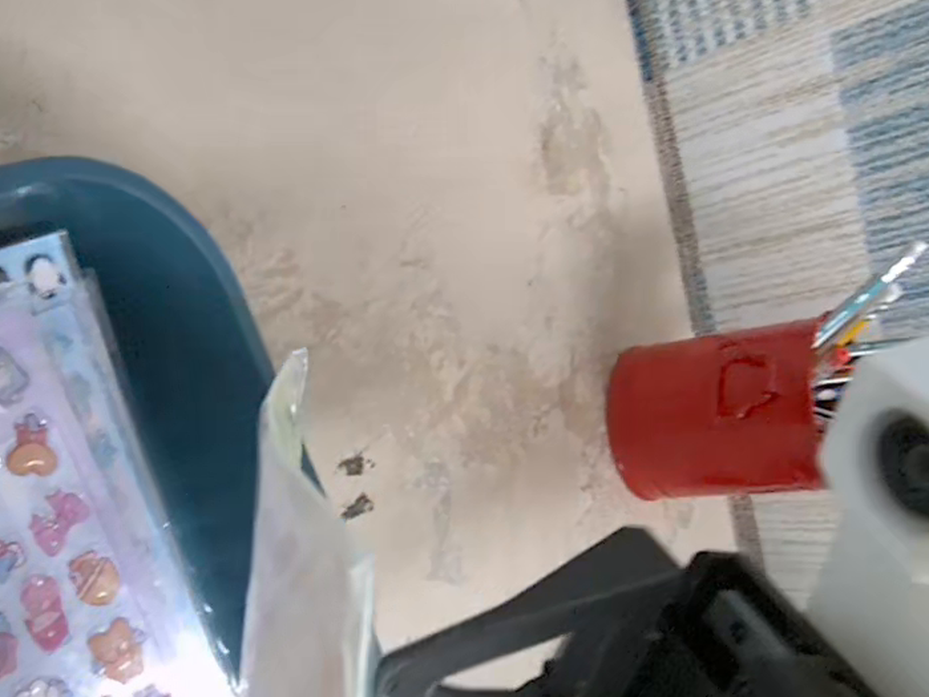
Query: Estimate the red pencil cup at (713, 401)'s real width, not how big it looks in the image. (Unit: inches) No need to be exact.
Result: 4
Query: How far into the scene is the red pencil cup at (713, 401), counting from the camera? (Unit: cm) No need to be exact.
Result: 49
